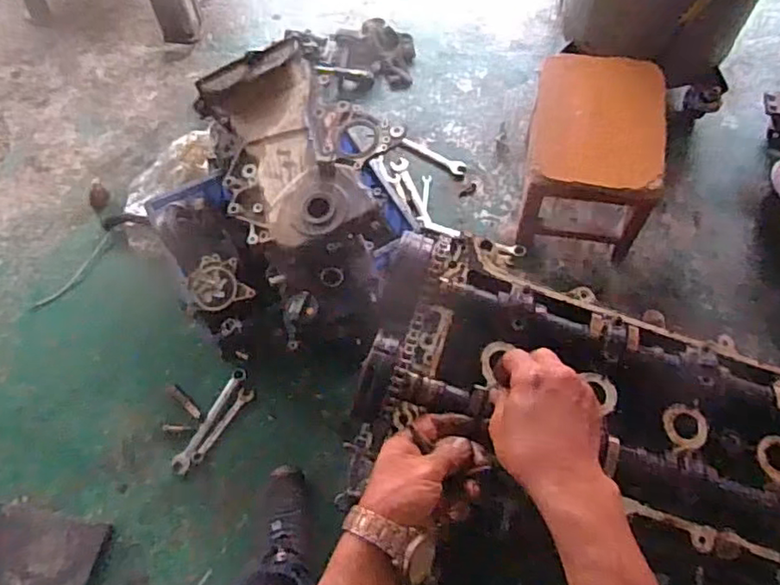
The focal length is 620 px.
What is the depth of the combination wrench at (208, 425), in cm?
110.2
